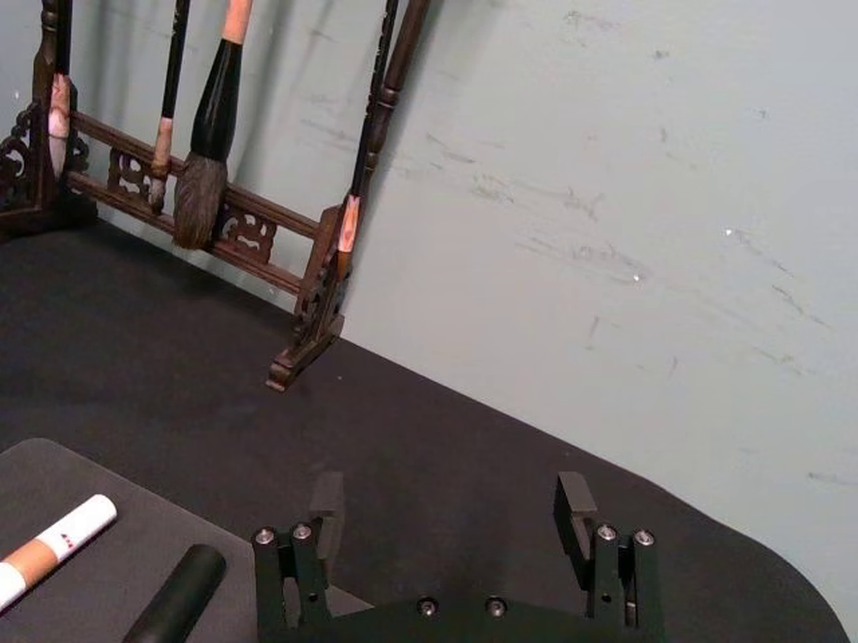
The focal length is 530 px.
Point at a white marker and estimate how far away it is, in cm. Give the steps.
Pixel: (43, 555)
Opposite edges: (39, 536), (61, 563)
Apparent span = sqrt((61 - 39)^2 + (563 - 536)^2) = 35 px
Real span ≈ 1.4 cm
Depth = focal length * real span / apparent span = 530 * 1.4 / 35 = 21.2 cm
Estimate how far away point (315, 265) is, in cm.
36.8
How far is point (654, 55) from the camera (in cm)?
31.8
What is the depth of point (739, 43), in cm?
30.3
